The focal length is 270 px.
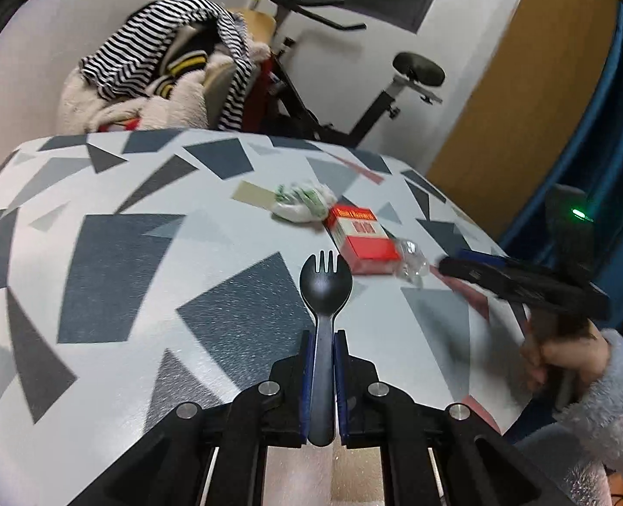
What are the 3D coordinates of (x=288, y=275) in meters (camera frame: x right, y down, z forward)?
(-0.020, 0.020, 0.237)

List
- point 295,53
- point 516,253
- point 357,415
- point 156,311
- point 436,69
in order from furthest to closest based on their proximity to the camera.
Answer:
point 295,53 > point 436,69 > point 516,253 > point 156,311 > point 357,415

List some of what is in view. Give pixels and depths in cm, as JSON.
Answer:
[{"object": "tabletop", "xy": [120, 249], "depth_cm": 19.4}, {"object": "black spork", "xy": [324, 284], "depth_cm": 14.9}]

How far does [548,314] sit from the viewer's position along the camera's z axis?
161 millimetres

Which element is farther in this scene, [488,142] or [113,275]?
[488,142]

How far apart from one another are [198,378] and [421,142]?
1289 mm

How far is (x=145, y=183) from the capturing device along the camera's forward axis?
0.270 m

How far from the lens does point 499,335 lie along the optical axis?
0.264 meters

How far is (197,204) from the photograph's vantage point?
27.0cm

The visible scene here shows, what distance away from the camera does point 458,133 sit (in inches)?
22.61

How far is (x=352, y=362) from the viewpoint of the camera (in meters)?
0.094

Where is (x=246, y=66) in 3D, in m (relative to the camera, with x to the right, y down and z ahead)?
(-0.176, -0.496, 0.567)

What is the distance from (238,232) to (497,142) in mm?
684

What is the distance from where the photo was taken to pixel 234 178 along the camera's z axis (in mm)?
333

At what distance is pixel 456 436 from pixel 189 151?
1.422 ft

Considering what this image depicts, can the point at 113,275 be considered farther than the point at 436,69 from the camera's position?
No

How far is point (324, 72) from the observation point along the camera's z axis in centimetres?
109.2

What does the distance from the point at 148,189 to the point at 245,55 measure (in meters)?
0.551
